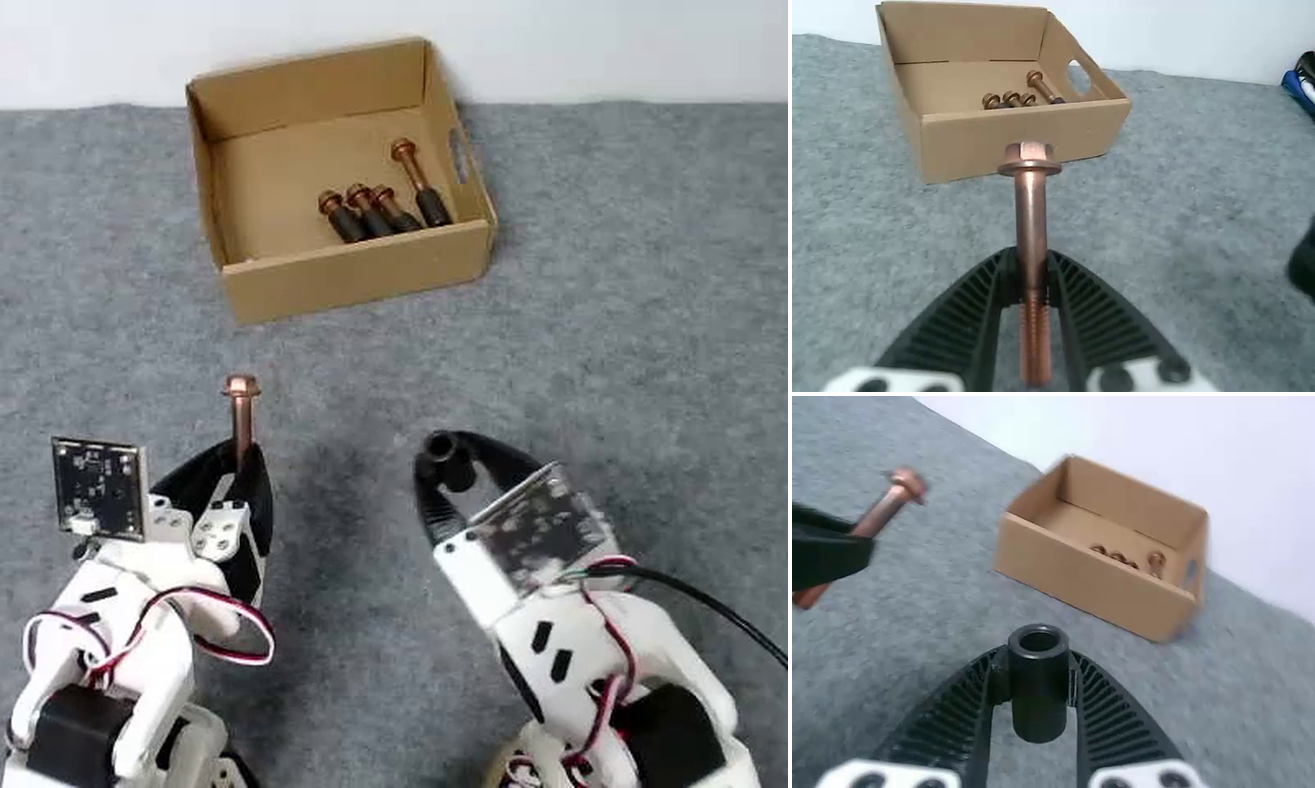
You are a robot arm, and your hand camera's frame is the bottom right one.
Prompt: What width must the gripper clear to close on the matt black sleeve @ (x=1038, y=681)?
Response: roughly 2.0 cm

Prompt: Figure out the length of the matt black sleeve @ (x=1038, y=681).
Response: roughly 4.3 cm

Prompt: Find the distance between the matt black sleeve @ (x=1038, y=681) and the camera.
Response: roughly 11.7 cm

